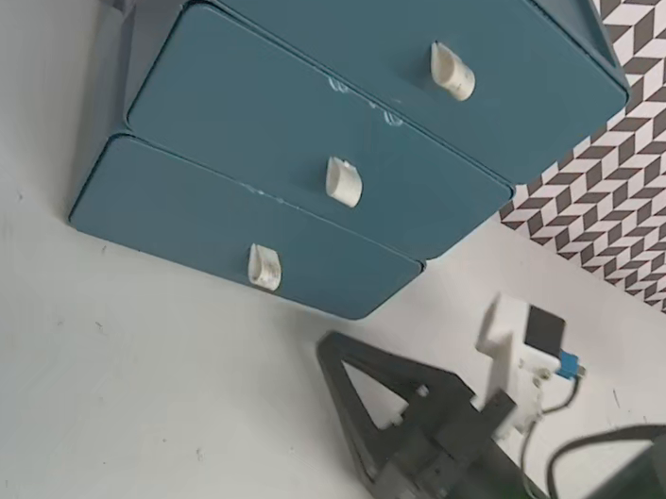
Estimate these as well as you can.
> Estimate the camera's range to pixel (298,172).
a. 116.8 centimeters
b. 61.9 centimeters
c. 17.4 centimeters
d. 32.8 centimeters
d
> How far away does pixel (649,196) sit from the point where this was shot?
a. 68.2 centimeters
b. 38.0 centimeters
a
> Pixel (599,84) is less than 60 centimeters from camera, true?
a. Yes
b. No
a
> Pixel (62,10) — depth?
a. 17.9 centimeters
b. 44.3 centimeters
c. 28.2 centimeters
b
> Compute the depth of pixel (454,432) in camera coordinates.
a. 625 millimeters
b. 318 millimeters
b
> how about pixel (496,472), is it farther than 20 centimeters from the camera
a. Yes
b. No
a
